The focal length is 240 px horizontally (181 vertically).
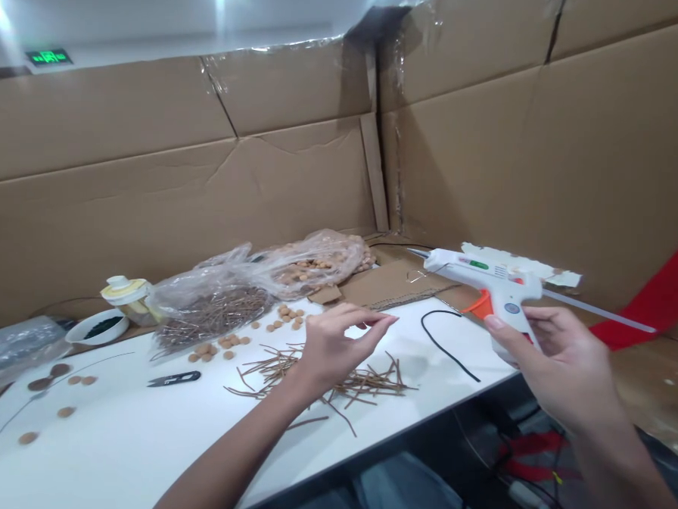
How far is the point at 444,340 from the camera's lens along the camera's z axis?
41.0 centimetres

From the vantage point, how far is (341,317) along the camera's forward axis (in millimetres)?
226

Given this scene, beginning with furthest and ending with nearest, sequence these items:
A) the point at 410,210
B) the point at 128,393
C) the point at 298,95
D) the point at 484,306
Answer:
1. the point at 410,210
2. the point at 298,95
3. the point at 128,393
4. the point at 484,306

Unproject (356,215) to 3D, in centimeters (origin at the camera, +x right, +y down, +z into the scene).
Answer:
(5.3, -16.4, 78.8)

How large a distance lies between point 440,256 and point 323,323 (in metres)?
0.138

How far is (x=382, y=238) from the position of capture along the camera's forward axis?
0.833 metres

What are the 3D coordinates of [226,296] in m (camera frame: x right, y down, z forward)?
(-0.248, 0.124, 0.518)

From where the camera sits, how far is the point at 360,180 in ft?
2.406

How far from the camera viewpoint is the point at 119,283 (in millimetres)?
494

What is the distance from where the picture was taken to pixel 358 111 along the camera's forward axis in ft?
2.034

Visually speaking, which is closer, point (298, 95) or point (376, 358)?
point (376, 358)

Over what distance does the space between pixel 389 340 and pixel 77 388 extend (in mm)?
587

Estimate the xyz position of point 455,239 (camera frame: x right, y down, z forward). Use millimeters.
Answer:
(287, -51, 635)

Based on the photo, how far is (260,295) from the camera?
559mm

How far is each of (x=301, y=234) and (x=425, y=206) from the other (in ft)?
1.167

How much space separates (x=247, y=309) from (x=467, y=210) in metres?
0.554

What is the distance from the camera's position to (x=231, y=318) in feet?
1.632

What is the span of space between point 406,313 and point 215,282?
1.357 feet

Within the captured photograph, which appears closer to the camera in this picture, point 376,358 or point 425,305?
point 376,358

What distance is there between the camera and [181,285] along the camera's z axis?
0.476 m

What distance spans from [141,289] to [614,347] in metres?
0.828

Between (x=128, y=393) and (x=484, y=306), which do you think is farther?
(x=128, y=393)

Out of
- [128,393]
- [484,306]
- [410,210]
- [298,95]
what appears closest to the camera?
[484,306]
